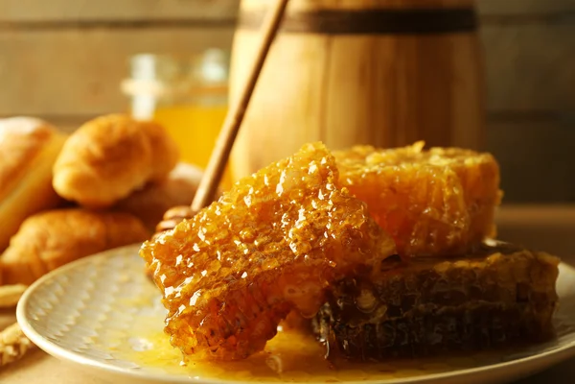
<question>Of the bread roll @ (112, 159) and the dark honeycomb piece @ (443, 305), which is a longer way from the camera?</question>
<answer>bread roll</answer>
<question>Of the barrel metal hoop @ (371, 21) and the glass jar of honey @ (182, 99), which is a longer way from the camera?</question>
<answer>glass jar of honey</answer>
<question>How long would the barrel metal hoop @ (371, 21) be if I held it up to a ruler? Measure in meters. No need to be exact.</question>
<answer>0.13</answer>
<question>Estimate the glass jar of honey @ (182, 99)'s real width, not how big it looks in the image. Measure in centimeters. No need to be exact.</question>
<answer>7</answer>
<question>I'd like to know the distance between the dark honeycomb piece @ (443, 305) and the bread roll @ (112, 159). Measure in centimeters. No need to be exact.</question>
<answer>23</answer>
